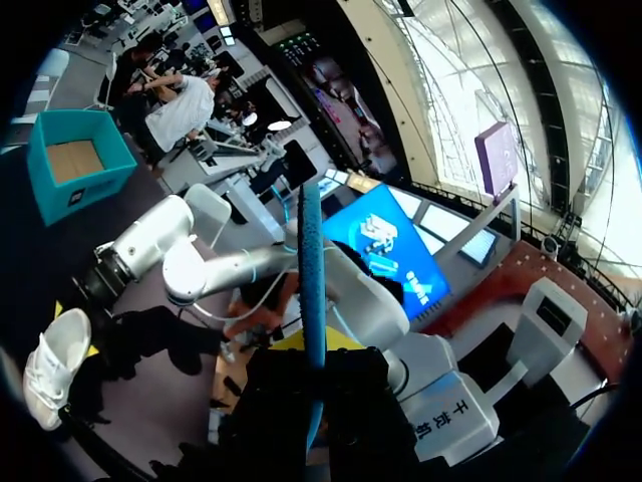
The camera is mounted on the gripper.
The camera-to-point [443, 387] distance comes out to 32 centimeters.
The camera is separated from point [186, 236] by 38 centimeters.
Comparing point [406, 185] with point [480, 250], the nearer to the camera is point [480, 250].
